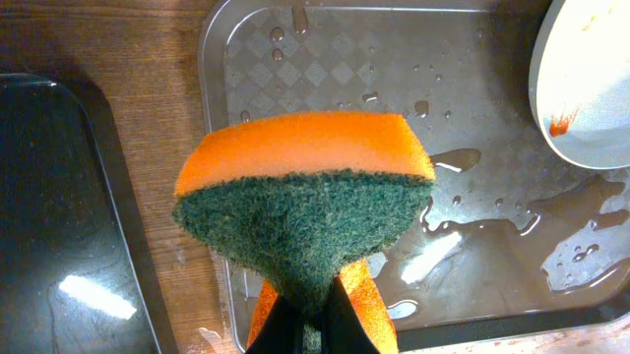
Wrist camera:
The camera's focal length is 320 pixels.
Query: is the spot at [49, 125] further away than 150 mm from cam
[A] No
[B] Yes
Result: [B]
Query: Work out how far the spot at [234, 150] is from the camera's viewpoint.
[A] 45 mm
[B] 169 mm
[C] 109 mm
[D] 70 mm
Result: [D]
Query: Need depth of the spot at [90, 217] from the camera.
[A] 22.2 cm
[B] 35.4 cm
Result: [A]
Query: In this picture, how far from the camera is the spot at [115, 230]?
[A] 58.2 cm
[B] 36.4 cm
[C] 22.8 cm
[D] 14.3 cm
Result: [C]
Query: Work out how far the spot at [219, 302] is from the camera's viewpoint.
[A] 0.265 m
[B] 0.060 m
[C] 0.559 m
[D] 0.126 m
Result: [A]
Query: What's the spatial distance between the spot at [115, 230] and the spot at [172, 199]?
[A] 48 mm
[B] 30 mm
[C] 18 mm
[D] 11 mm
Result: [A]
